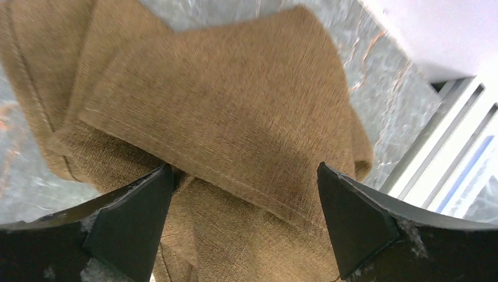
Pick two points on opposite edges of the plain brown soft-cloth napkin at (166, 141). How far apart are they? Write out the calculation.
True span ≈ 23.8 cm
Edge pixels: (37, 141), (367, 141)
Apparent span = 367 - 37 = 330 px
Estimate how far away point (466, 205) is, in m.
0.264
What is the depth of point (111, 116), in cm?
13.5
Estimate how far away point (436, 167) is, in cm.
25.3
